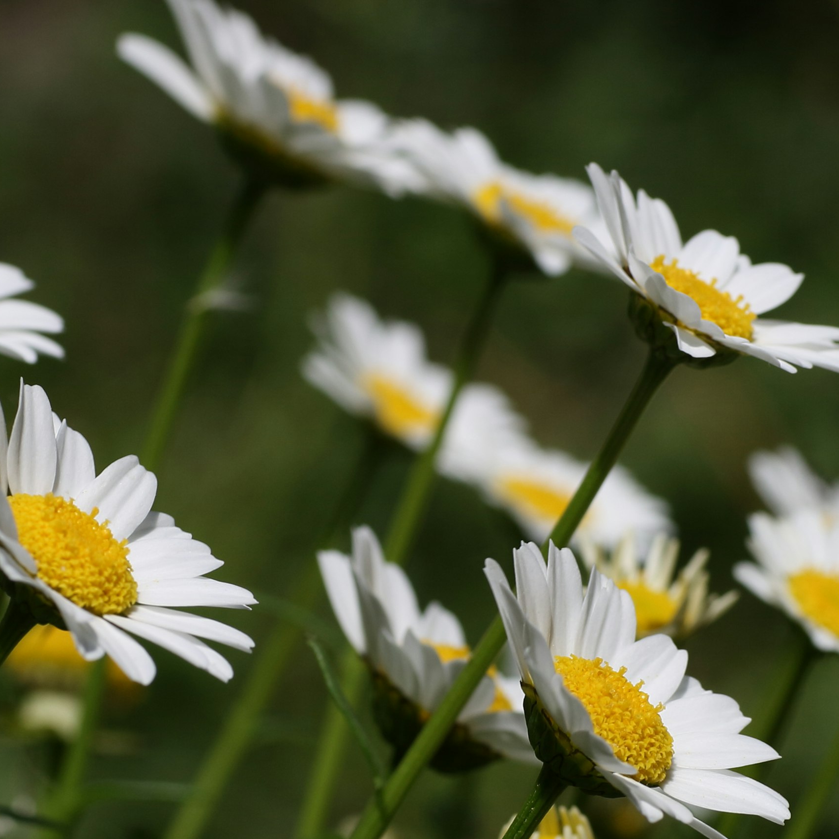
(1) how long the yellow disc floret near 76,553 is (cm)?
Solution: 1.2 centimetres
(2) What's the camera depth reading for the yellow disc floret near 76,553 (cm)?
Solution: 17.3 centimetres
